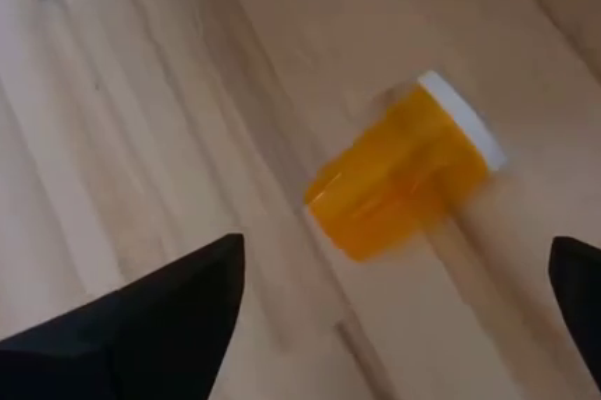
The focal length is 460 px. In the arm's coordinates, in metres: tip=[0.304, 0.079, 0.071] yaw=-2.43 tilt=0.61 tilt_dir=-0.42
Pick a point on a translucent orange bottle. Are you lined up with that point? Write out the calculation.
Translucent orange bottle: pixel (422, 160)
Where the gripper would land if lowered vertically: (450, 262)
Offset right in the image ≈ -0.004 m
Offset up in the image ≈ 0.035 m
Image right, in the arm's axes = (cos(yaw), sin(yaw)) = (cos(-2.43), sin(-2.43)) = (-0.757, -0.653)
Image up, in the arm's axes = (-sin(yaw), cos(yaw)) = (0.653, -0.757)
Move = offset right · image right + offset up · image up = -0.004 · (-0.757, -0.653) + 0.035 · (0.653, -0.757) = (0.026, -0.024) m
Goal = tip + move = (0.304, 0.079) + (0.026, -0.024) = (0.330, 0.055) m
Length of the move = √(0.026² + (-0.024)²) = 0.035 m
Lined up (within 0.02 m)? 0.035 ≥ 0.02, so no
